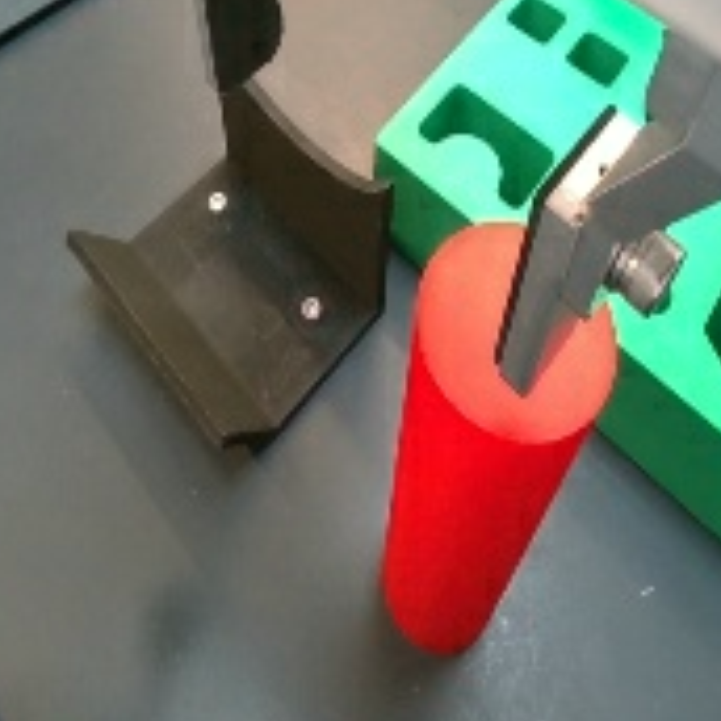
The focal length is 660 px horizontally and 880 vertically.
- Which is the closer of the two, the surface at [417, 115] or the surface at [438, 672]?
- I'd say the surface at [438, 672].
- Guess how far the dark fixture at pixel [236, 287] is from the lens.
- Depth: 339 mm.
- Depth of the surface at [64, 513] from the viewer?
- Maybe 296 mm.
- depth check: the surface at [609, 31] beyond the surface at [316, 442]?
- yes
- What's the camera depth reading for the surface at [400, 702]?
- About 271 mm from the camera.
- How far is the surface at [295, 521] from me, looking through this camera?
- Roughly 299 mm.
